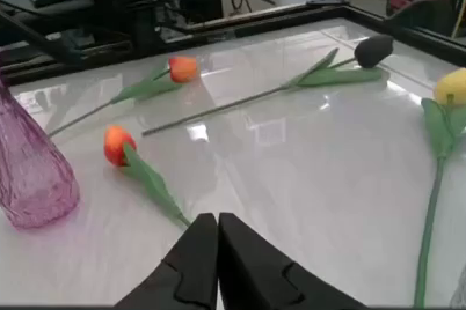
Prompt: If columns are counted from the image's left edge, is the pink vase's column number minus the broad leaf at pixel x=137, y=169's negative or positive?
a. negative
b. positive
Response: a

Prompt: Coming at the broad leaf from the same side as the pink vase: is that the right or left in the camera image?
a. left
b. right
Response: a

